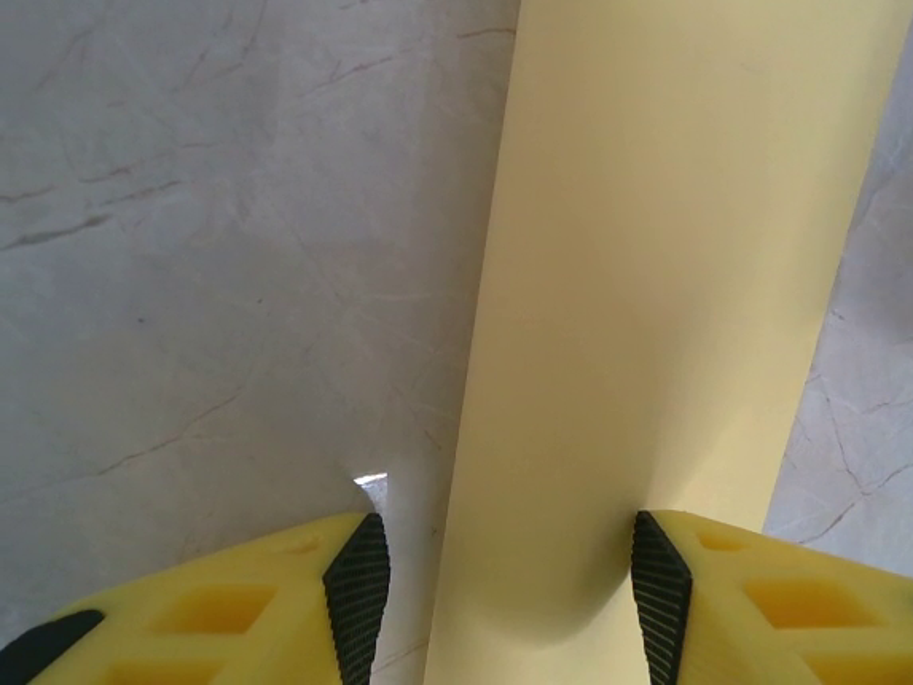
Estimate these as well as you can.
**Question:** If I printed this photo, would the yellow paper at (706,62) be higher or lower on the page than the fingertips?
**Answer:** Higher

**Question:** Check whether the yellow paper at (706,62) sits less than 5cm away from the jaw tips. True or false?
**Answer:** False

